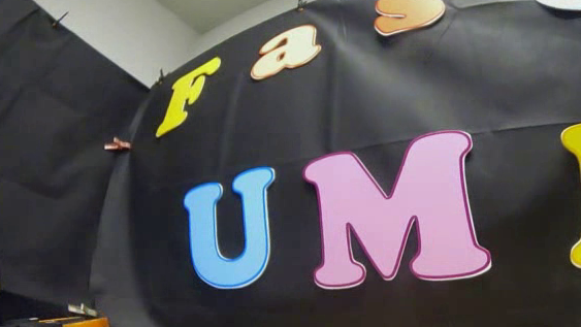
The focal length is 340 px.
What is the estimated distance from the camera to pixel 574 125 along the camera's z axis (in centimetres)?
45.9

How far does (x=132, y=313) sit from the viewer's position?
94.7cm

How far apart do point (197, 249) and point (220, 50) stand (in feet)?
2.822

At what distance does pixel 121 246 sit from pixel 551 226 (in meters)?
1.267

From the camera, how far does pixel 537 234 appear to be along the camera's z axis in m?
0.444

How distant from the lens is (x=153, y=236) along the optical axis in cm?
99.1

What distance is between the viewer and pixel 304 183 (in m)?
0.751

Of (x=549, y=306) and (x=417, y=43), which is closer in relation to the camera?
(x=549, y=306)

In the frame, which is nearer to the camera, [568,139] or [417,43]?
[568,139]

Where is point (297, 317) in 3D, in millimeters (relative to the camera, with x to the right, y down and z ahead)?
(1, 384, 668)

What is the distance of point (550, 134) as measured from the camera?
19.04 inches

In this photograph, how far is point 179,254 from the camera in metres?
0.896

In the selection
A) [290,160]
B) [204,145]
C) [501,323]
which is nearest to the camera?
[501,323]

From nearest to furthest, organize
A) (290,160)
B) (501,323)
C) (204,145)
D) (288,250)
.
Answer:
(501,323) < (288,250) < (290,160) < (204,145)

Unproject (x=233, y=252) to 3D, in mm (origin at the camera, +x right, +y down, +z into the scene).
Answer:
(-148, 239, 789)

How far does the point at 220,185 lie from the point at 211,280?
28.1cm

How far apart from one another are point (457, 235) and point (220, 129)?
2.427ft

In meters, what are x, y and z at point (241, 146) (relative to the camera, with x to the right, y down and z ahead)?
(-0.134, -0.054, 0.904)

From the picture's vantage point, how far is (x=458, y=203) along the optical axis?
1.767 feet

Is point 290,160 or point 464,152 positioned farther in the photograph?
point 290,160

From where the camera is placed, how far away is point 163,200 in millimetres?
1011

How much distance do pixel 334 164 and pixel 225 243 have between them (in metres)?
0.357

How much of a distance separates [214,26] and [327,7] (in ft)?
5.608
